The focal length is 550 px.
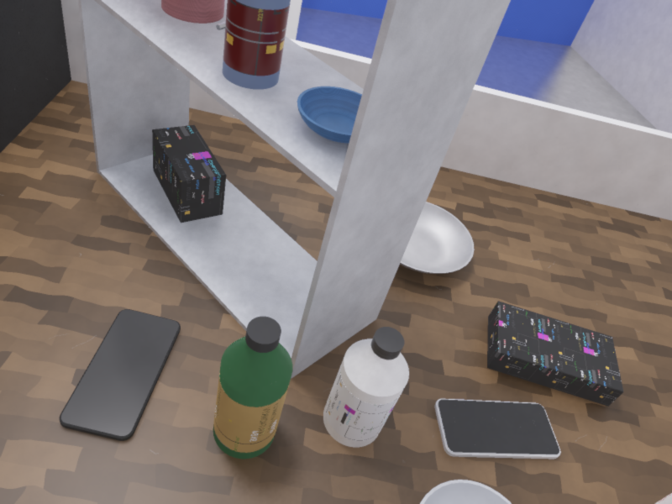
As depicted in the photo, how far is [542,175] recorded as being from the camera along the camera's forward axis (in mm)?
1052

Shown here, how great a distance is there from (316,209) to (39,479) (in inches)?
20.79

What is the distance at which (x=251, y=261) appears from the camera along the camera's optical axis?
2.504 feet

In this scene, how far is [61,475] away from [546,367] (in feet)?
1.856

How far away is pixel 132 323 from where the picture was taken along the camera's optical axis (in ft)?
2.130

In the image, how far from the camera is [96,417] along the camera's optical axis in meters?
0.561

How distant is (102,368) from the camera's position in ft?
1.971

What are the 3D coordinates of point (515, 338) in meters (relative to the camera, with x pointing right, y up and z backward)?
(0.238, -0.114, -0.724)

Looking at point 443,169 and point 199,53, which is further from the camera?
point 443,169

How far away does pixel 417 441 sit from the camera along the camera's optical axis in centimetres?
62.8

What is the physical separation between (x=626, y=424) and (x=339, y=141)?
21.19 inches

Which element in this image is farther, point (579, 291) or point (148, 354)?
point (579, 291)

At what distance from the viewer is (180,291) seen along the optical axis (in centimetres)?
70.8

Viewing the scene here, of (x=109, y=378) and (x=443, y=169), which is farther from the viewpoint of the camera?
(x=443, y=169)

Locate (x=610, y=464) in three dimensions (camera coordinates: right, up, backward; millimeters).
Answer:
(333, -257, -661)

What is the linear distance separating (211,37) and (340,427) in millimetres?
456

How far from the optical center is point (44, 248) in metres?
0.712
